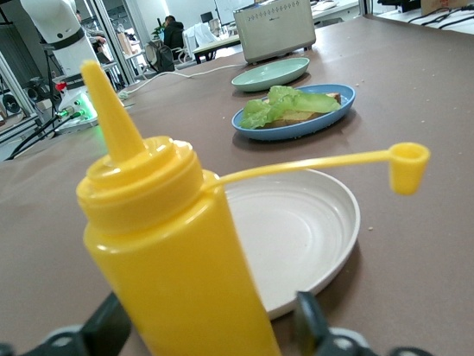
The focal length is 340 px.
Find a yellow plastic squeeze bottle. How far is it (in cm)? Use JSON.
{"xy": [161, 237], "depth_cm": 8.6}
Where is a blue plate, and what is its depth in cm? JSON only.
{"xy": [306, 127], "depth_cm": 45.5}
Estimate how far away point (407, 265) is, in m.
0.226
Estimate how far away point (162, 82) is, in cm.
139.8
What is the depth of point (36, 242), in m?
0.417
